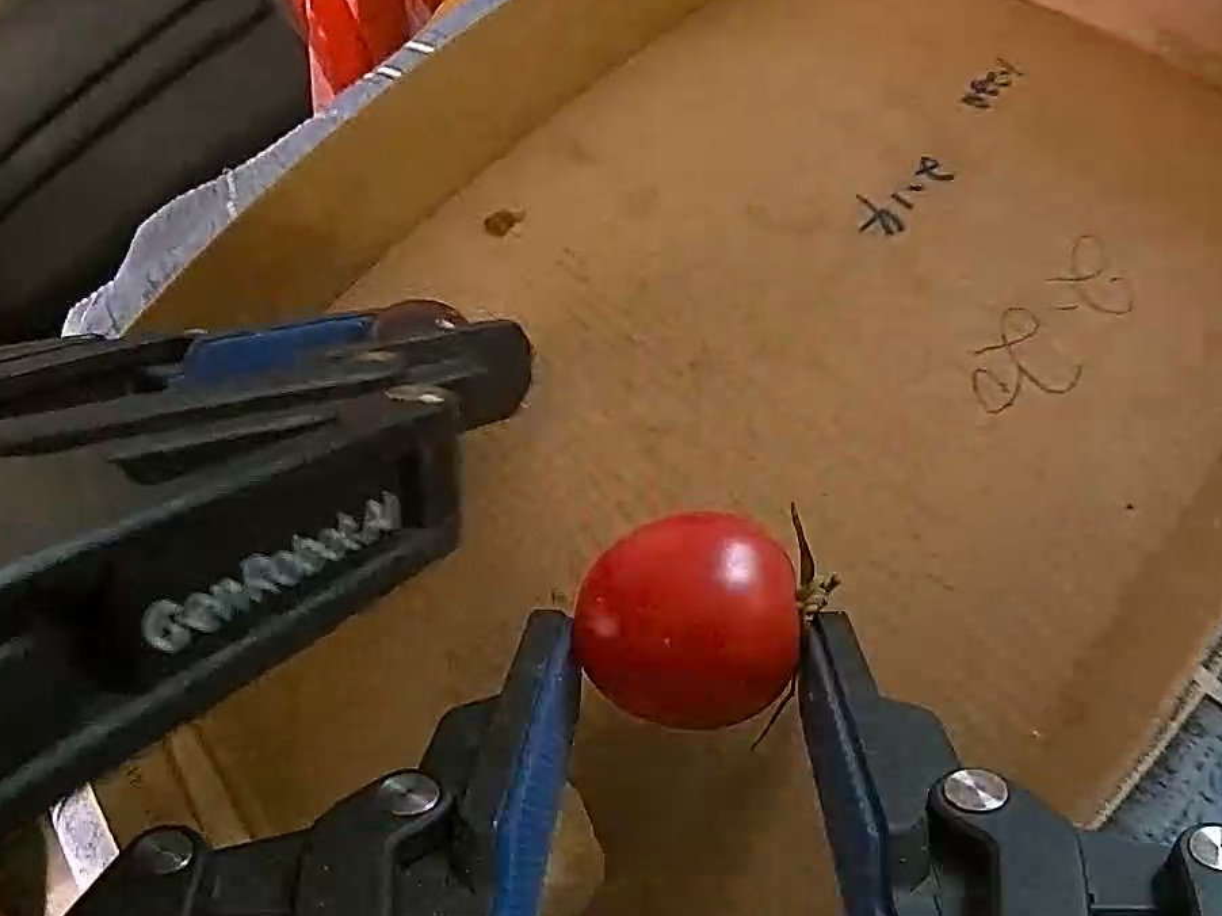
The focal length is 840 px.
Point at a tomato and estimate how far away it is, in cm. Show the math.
Location: (687, 610)
Endpoints: (575, 620), (798, 620)
Span in the image = 798 - 575 = 223 px
Actual span ≈ 3.1 cm
Distance = focal length · actual span / span in the image = 840 · 3.1 / 223 = 11.7 cm
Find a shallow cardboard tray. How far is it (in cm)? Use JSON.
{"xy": [950, 212], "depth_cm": 17.4}
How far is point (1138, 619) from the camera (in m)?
0.115
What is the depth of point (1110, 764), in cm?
8.4
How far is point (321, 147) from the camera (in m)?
0.191
